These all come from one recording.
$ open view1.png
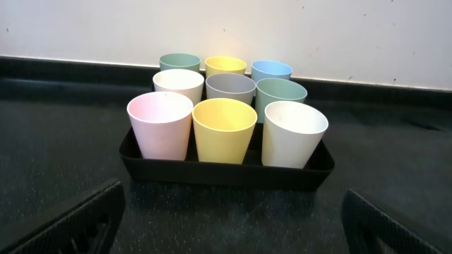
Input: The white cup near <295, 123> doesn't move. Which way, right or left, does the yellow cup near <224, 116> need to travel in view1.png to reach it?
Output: right
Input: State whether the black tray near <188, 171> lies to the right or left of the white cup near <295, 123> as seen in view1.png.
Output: left
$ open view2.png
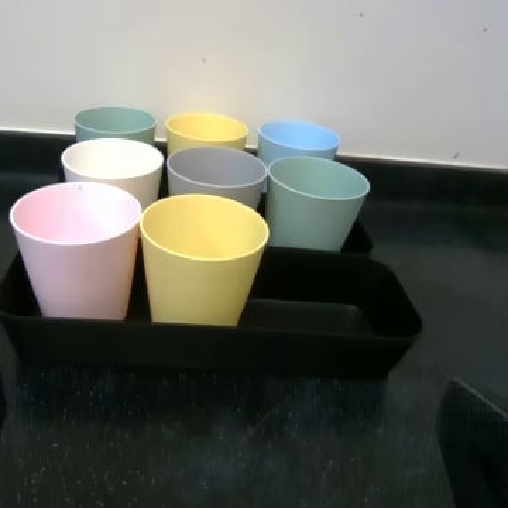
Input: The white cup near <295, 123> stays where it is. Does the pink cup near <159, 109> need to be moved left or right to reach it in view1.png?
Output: right
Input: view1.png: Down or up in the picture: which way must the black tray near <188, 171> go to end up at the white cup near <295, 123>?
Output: up
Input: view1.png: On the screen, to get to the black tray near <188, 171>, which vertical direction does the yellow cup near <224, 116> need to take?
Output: down
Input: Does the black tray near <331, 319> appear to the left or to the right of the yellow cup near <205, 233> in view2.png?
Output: right
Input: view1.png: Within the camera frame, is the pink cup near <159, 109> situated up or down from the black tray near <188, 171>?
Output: up
